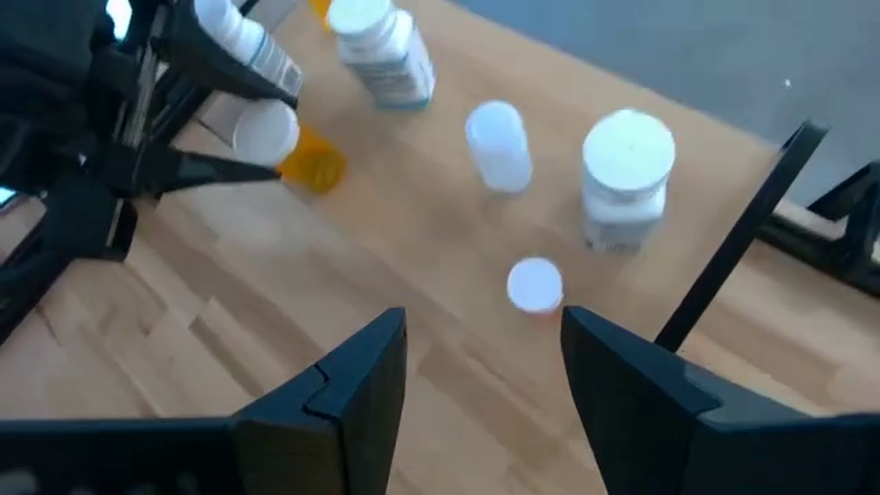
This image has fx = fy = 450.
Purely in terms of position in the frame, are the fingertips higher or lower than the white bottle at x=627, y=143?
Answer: In the frame, the fingertips appear lower than the white bottle at x=627, y=143.
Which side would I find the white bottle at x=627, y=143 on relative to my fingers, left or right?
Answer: That's right.
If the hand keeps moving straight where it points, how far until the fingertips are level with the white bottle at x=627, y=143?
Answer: Estimated 10.6cm.
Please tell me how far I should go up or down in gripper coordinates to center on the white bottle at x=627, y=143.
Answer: It's 3.0cm up in the gripper's frame.
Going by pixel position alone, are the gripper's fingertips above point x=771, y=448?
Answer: Yes.
